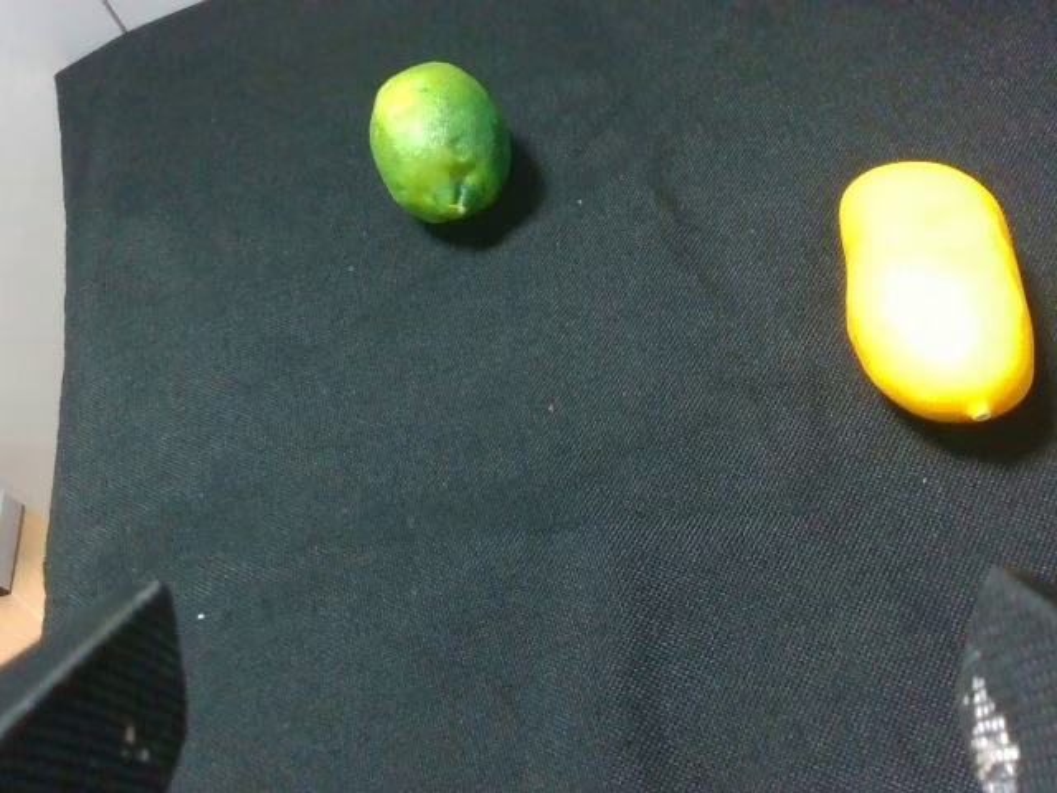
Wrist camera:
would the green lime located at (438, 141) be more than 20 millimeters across yep
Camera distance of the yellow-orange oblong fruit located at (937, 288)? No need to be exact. 280 millimeters
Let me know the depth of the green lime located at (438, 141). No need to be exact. 349 millimeters
